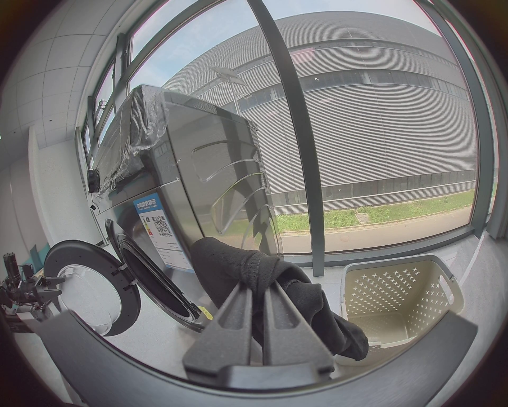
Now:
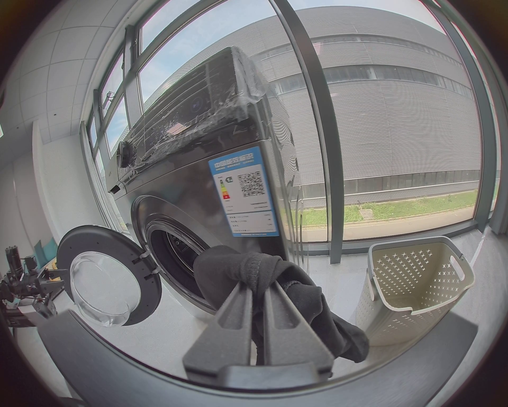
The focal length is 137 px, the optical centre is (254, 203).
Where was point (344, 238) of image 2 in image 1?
[327, 249]
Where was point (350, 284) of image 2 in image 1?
[332, 298]
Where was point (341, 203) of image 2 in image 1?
[321, 213]
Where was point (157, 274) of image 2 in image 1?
[135, 285]
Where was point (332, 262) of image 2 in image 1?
[315, 275]
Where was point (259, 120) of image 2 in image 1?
[158, 166]
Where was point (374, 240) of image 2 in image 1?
[358, 253]
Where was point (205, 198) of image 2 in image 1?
[141, 231]
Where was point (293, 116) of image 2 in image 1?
[271, 126]
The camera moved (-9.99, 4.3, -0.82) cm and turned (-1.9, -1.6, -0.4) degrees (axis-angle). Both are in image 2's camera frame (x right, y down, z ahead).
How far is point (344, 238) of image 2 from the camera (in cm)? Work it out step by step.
Match in image 1: (327, 249)
Lens distortion: too large to triangulate
Depth by eye ≈ 78.5 cm
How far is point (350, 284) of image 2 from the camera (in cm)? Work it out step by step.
Match in image 1: (332, 298)
Lens distortion: too large to triangulate
Depth by eye ≈ 57.5 cm
